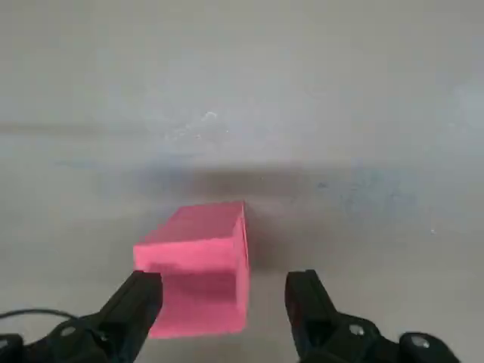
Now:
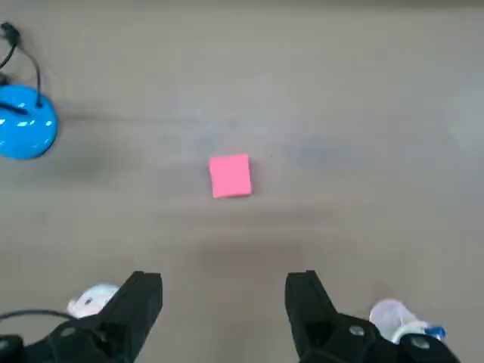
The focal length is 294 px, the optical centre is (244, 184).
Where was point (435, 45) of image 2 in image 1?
out of view
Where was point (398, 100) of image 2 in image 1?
out of view
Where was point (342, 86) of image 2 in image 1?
[431, 61]
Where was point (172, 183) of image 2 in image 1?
[94, 251]
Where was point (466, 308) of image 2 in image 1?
out of view
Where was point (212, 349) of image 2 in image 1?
out of view
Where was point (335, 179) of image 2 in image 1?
[407, 241]
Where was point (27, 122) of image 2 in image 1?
out of view
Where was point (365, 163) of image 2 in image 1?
[464, 211]
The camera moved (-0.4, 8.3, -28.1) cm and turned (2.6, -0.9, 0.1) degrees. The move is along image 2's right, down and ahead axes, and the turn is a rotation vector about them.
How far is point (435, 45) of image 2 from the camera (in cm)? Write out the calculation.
Match in image 1: out of view, so can't triangulate
Estimated depth ≈ 56.8 cm
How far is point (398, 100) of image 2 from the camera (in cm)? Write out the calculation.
Match in image 1: out of view, so can't triangulate
Estimated depth ≈ 57.3 cm
